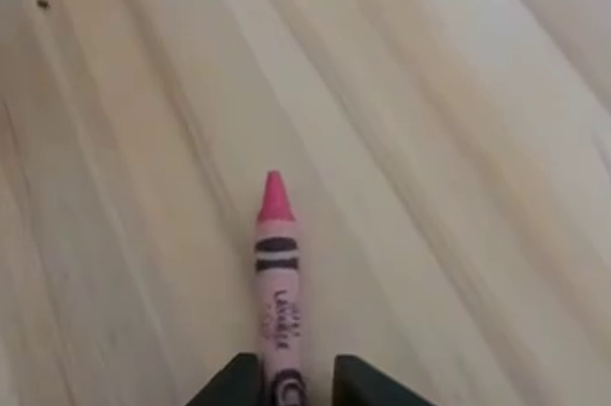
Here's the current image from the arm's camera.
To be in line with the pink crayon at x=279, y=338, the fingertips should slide 0.5 cm to the left.
